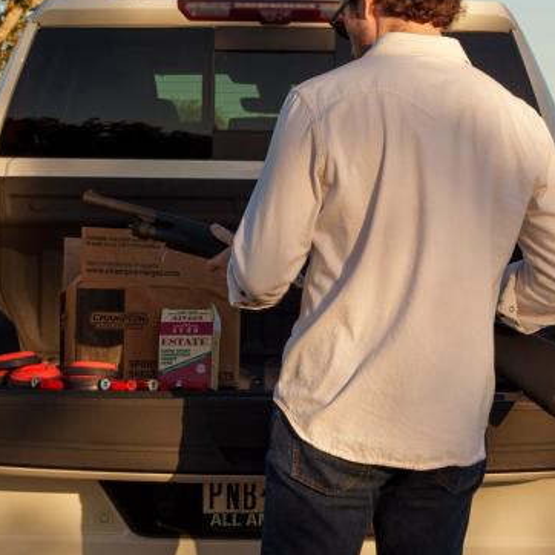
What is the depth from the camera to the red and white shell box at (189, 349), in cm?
432.0
